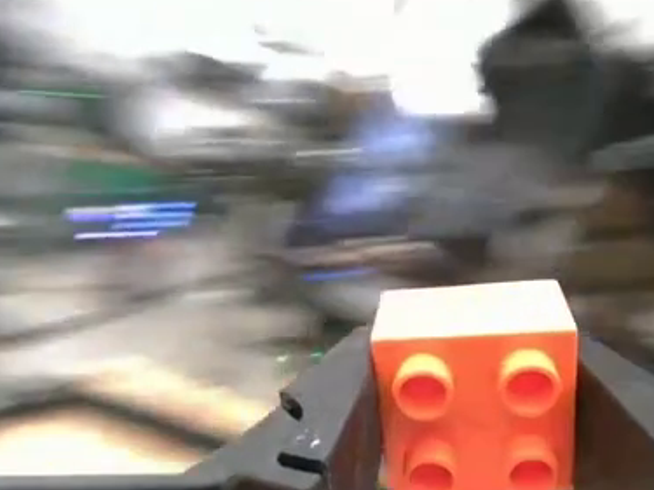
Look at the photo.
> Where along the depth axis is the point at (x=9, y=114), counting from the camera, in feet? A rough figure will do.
10 feet.
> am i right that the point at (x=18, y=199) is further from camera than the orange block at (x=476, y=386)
Yes.
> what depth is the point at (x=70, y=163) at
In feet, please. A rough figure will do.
10 feet.
